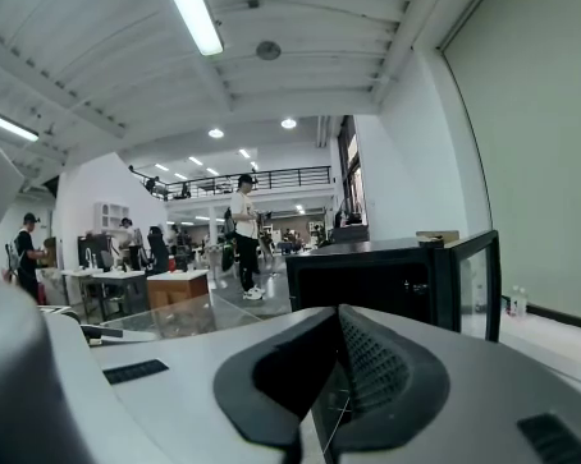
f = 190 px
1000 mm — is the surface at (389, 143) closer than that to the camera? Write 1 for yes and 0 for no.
0
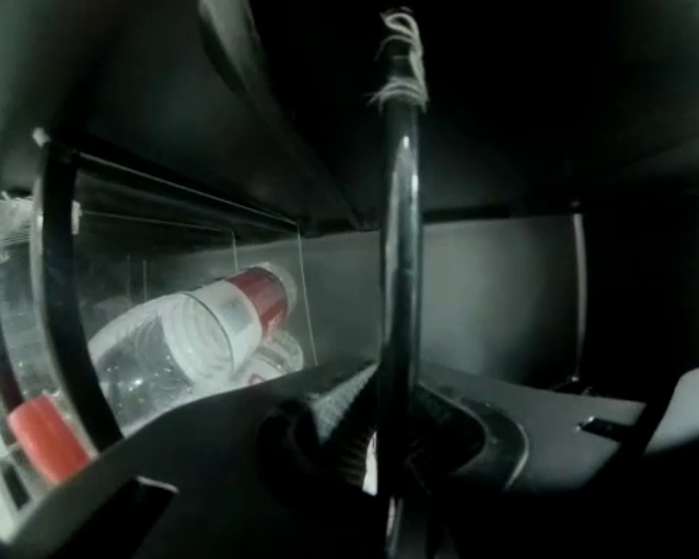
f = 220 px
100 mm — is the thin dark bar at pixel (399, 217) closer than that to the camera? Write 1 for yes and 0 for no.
1
